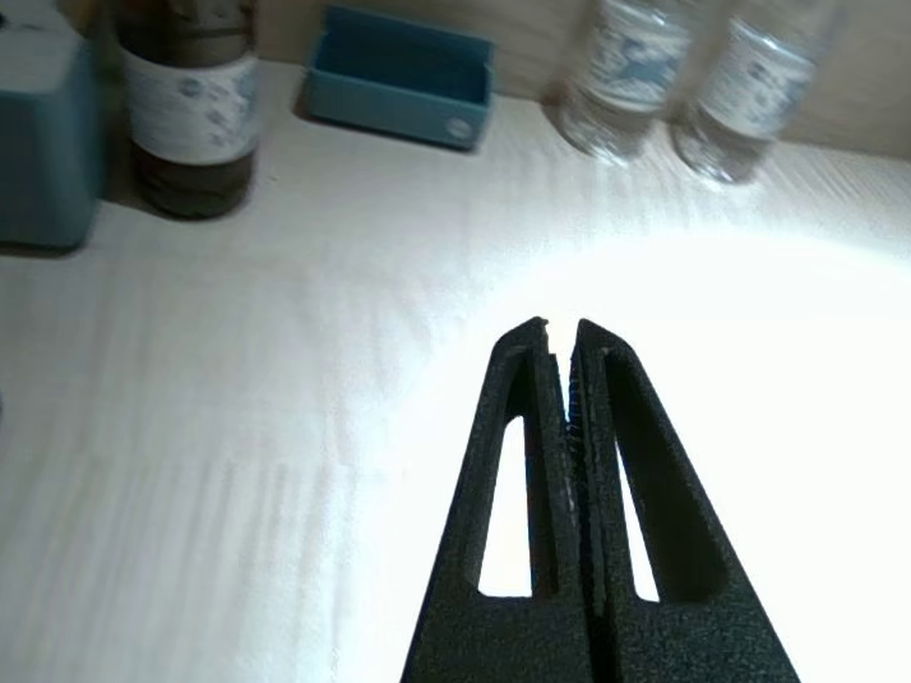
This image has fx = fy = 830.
I'm wondering whether the tissue box near (401, 74) is less wide than 100 millimetres. Reply YES or NO.
Answer: YES
From this vantage point, how far off is the tissue box near (401, 74) (mm)? Reply in plain English.
Answer: From where the picture was taken, the tissue box near (401, 74) is about 535 millimetres away.
